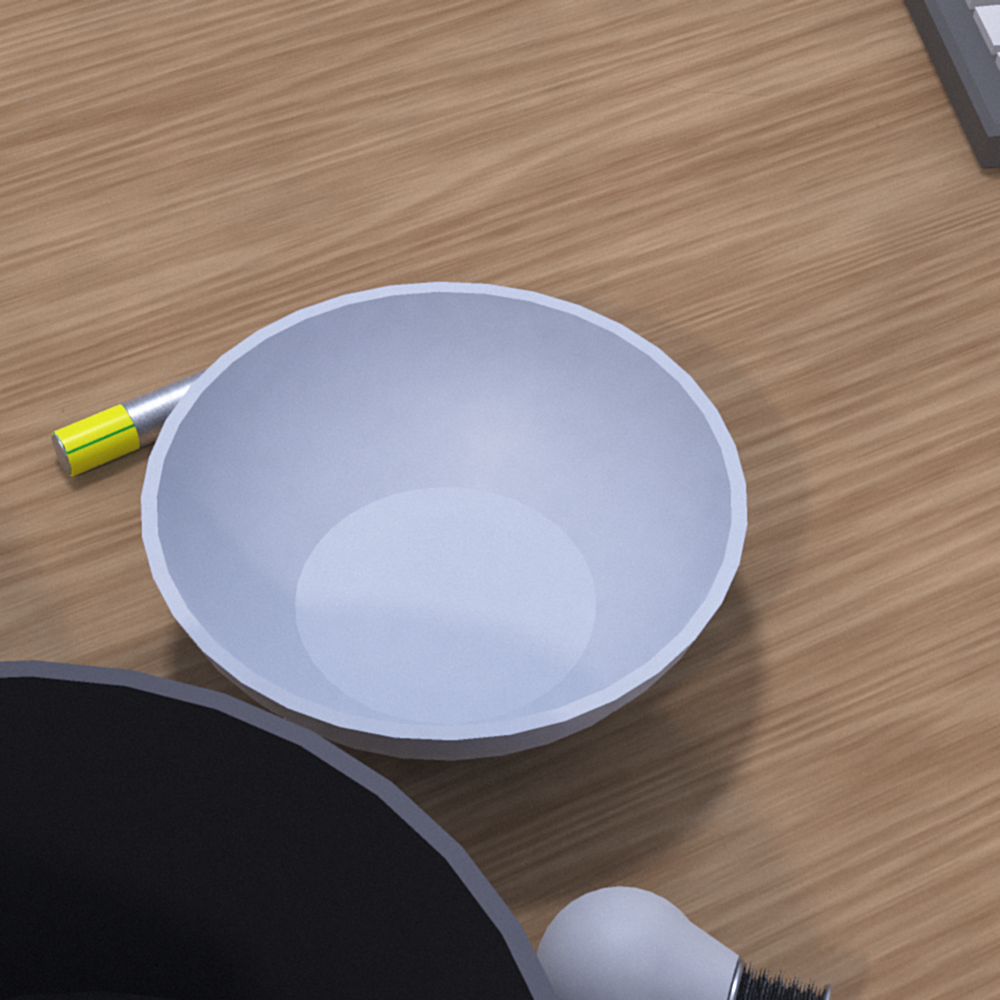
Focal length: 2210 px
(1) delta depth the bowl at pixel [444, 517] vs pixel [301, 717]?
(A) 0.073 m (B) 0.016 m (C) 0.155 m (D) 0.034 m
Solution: A
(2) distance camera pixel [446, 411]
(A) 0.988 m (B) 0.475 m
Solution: B
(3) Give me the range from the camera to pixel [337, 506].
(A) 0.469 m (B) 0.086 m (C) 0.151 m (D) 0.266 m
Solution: A
